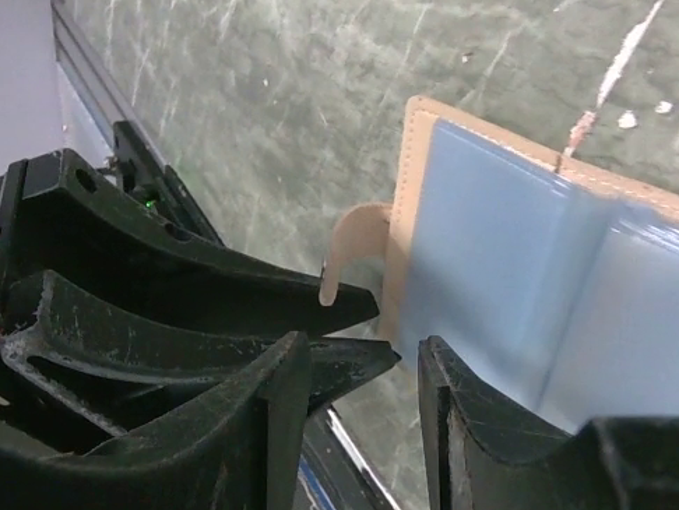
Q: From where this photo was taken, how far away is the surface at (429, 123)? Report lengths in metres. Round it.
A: Roughly 0.17 metres.
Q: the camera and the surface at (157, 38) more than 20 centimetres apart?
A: Yes.
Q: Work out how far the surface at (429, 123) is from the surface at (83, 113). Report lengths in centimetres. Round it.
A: Roughly 48 centimetres.
